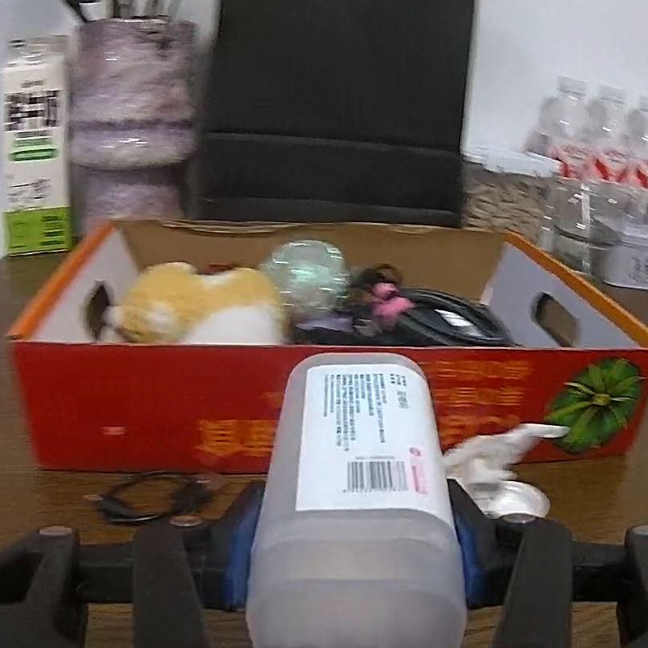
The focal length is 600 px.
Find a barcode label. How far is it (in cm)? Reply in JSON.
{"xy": [366, 476], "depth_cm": 11.5}
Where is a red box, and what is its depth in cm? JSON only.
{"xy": [103, 404], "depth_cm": 25.3}
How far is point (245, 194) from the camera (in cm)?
57.2
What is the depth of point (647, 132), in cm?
67.4
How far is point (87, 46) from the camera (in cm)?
48.6
